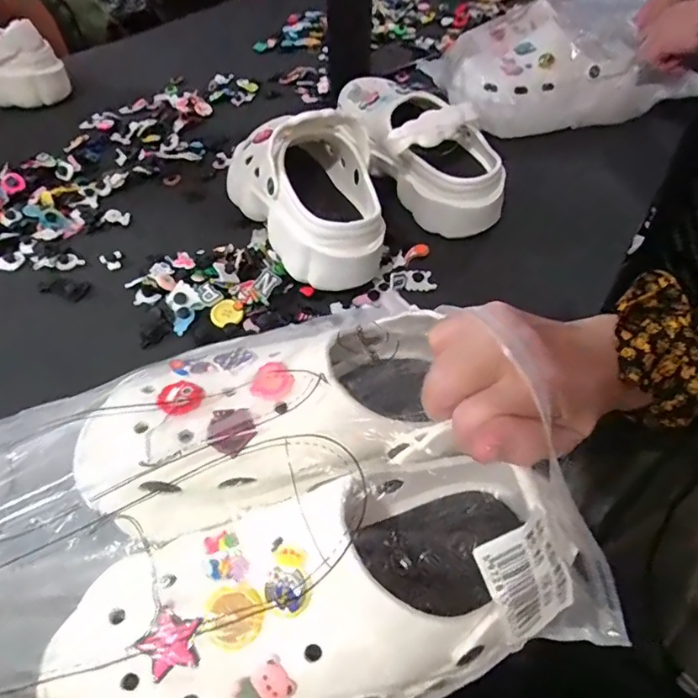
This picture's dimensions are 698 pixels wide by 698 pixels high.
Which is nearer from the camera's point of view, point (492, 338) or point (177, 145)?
point (492, 338)

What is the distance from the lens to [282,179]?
1.496 ft

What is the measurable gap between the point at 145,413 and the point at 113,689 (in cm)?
12.5

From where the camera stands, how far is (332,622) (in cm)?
21.1

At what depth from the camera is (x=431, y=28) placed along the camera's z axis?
3.510 feet

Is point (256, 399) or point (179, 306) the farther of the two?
point (179, 306)

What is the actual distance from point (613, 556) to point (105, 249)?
704mm

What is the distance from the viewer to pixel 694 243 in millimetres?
852

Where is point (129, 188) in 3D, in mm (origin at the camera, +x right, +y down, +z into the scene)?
(-271, -197, 613)

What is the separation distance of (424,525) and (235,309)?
0.30 metres

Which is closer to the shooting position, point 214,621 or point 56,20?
point 214,621

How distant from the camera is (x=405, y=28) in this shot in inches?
41.46

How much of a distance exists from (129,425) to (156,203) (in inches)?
16.59

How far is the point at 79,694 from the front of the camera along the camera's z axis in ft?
0.66

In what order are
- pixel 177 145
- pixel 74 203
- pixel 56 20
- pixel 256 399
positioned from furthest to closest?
pixel 56 20, pixel 177 145, pixel 74 203, pixel 256 399

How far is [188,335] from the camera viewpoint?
452 millimetres

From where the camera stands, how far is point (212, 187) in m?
0.63

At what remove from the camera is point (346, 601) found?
21.1 centimetres

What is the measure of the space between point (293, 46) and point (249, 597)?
999 millimetres

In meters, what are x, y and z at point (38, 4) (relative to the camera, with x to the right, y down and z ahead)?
(-0.801, -0.887, 1.282)

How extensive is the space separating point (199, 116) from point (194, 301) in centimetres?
41.3

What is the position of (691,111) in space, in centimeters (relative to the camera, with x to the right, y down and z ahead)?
(49.5, -34.3, 71.8)

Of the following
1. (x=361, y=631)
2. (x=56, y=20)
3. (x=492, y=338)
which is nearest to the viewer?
(x=361, y=631)
